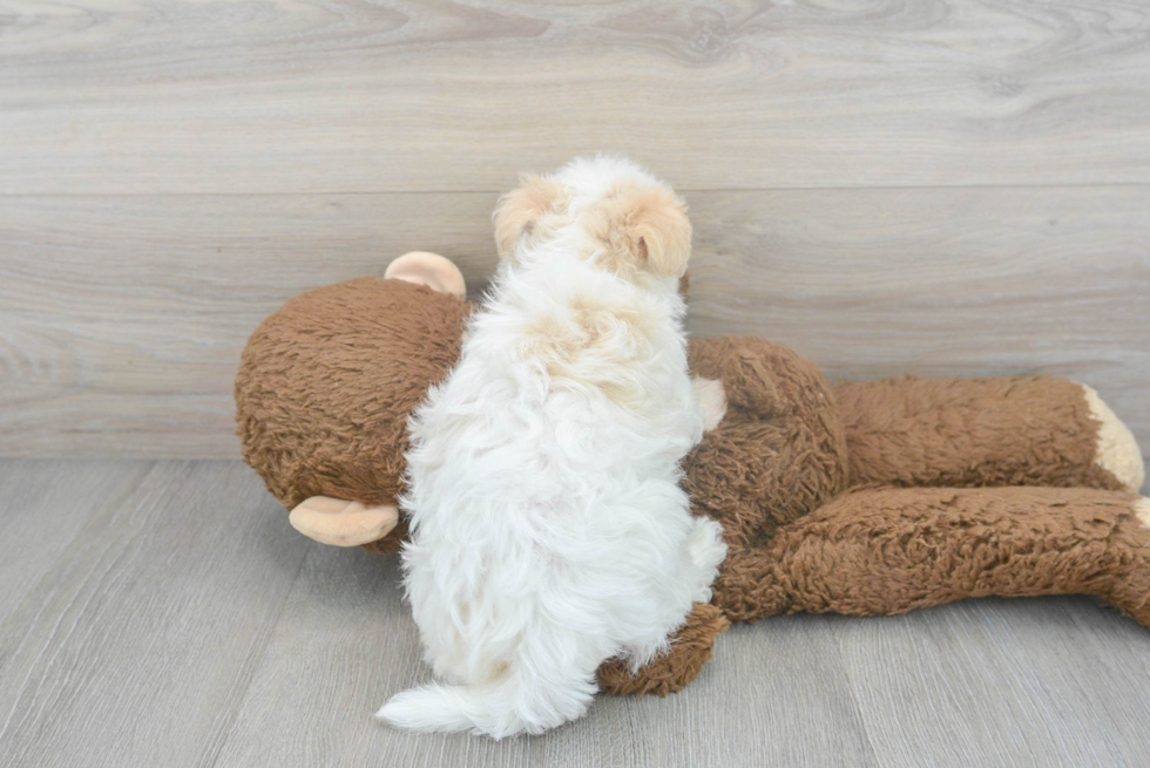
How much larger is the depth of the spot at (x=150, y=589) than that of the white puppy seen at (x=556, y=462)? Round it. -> 14 cm
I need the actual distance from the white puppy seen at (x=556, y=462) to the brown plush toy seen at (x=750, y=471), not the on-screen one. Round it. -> 14 cm
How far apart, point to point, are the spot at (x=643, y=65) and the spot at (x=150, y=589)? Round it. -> 44 cm
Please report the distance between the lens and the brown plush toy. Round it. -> 62 cm
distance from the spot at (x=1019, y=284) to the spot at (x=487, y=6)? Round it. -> 38 cm
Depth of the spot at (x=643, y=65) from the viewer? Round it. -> 65 cm
